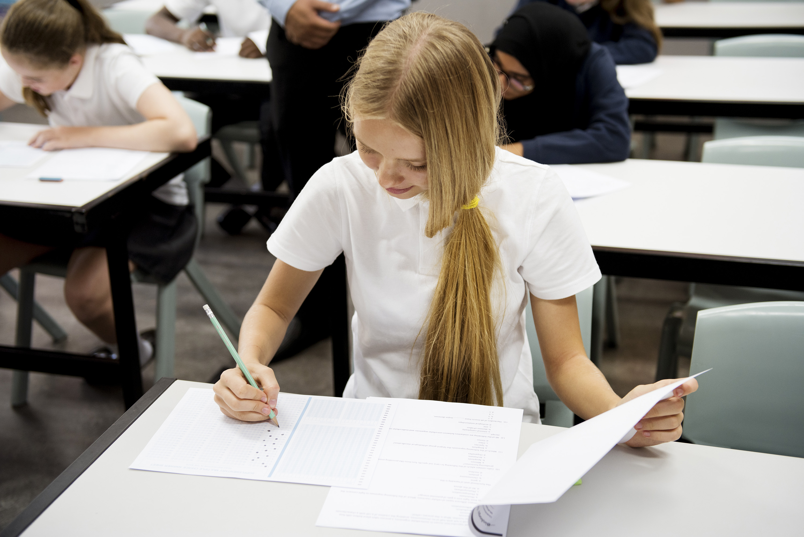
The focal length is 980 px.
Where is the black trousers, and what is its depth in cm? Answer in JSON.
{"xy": [309, 96], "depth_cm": 207.9}
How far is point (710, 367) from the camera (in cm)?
127.9
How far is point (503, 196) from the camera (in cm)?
123.7
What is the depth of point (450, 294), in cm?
123.7
